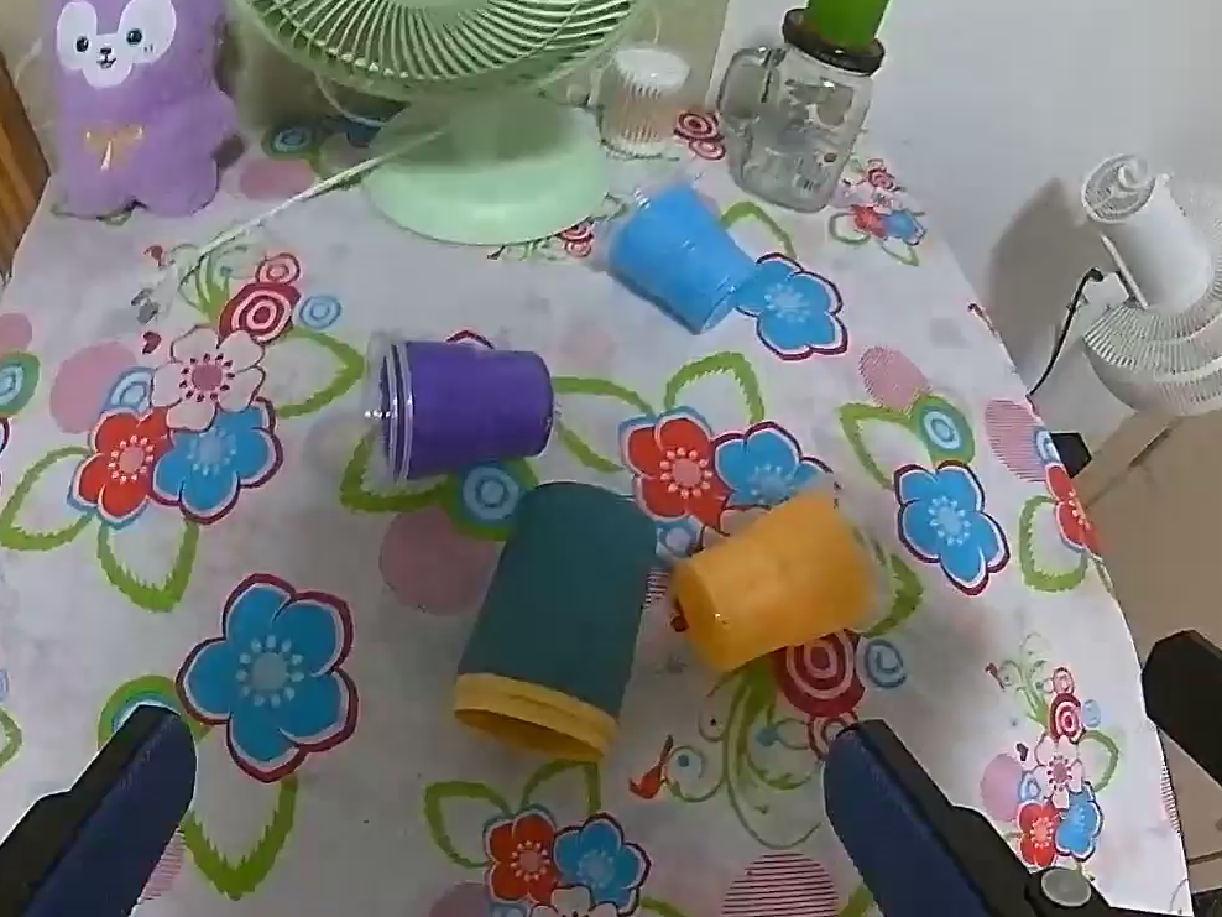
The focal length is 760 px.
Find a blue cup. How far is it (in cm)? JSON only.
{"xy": [672, 249], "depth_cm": 40.5}
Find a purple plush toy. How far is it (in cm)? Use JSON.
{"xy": [136, 26], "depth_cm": 37.4}
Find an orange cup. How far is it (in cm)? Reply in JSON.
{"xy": [795, 579], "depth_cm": 29.9}
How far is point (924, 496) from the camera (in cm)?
39.2
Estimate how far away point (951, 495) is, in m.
0.393
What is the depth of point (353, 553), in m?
0.361
